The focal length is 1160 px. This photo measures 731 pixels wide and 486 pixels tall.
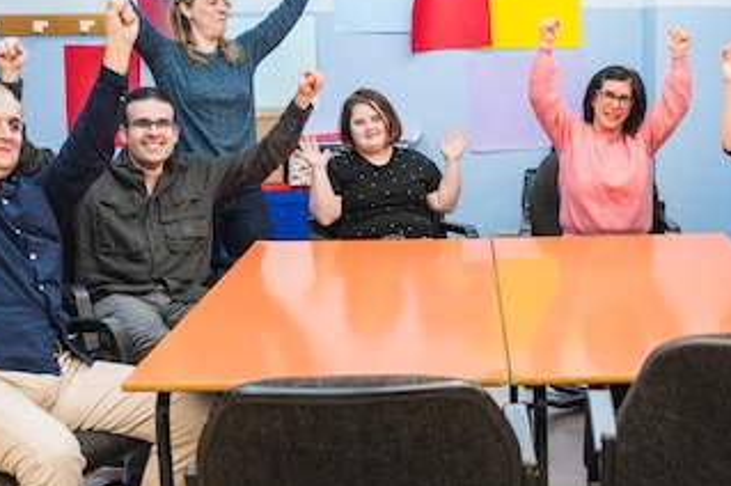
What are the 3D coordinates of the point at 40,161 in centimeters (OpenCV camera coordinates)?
(-106, -27, 384)

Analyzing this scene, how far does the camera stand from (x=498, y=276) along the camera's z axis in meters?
3.14

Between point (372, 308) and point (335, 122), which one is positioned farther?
point (335, 122)

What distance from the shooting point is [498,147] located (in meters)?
6.05

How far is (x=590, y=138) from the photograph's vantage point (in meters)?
3.99

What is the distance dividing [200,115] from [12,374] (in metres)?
1.56

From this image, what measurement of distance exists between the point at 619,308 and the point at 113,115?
55.4 inches

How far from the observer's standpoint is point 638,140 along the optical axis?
3972mm

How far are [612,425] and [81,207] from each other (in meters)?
2.07

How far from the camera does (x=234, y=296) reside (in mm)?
2986

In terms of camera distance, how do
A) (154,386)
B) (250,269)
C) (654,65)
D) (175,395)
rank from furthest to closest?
(654,65) > (250,269) > (175,395) > (154,386)

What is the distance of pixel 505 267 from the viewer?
3258 mm

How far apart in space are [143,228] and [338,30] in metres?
2.71

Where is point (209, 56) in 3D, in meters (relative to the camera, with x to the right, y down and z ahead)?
(-0.55, -0.66, 4.15)

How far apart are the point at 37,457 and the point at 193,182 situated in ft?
4.30

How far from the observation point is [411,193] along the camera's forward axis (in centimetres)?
415

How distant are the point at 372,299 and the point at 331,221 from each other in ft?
4.07

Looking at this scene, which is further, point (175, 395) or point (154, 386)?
point (175, 395)

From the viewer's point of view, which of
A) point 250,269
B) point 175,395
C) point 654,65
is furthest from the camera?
point 654,65

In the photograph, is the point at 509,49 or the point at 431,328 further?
the point at 509,49

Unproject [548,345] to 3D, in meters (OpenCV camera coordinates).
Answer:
(0.38, 0.21, 2.41)

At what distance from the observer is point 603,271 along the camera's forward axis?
3129 millimetres

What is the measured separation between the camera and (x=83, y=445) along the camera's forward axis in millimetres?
2712
